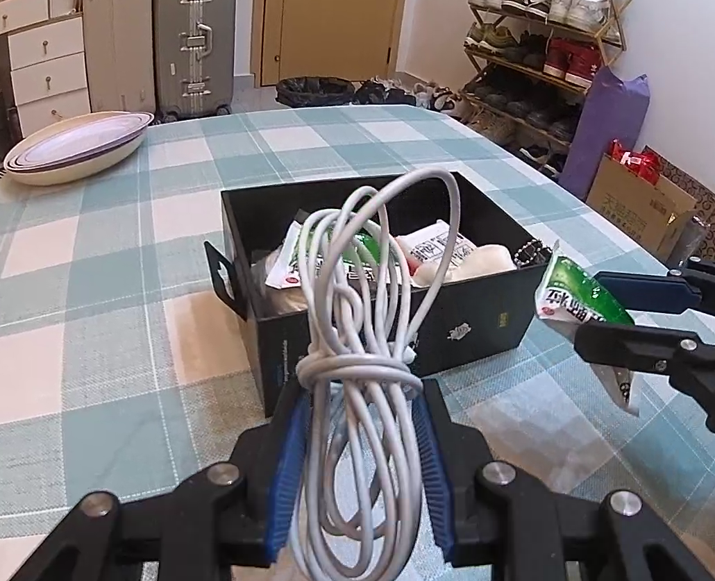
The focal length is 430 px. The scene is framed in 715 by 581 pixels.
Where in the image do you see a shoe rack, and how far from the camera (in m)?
[546, 23], 1.218 m

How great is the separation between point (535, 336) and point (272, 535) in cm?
26.7

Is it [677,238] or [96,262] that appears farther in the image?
[677,238]

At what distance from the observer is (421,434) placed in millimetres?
102

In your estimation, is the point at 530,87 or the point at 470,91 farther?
the point at 470,91

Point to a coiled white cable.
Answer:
(366, 349)

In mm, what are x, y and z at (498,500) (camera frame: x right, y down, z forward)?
(27, 41, 72)

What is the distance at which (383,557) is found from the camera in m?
0.089

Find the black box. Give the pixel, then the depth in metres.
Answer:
(477, 328), 0.243 metres

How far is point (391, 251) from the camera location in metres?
0.150

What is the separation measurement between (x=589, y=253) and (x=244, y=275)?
0.356m

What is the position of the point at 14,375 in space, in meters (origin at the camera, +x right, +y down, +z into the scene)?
(-0.221, 0.056, 0.206)

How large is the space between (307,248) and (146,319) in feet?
0.617

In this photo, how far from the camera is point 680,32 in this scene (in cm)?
95.3

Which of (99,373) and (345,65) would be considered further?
(345,65)

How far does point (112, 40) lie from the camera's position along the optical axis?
129.9cm

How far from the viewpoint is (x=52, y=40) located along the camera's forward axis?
116.2 centimetres

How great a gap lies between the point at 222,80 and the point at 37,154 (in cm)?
147.0

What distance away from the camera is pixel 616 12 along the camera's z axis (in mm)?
1062

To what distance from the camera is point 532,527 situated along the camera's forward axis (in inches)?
2.47
